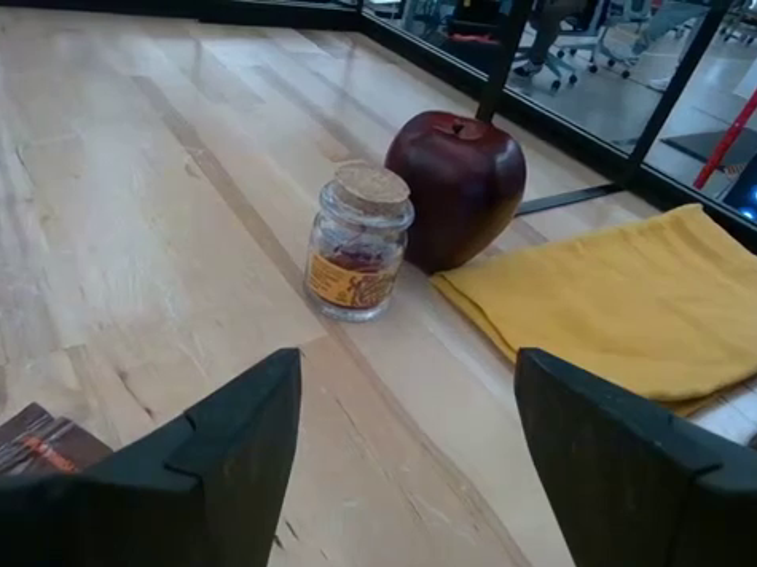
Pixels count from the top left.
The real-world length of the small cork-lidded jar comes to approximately 7 cm.
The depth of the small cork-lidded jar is 21 cm.
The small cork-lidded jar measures 4 cm across.
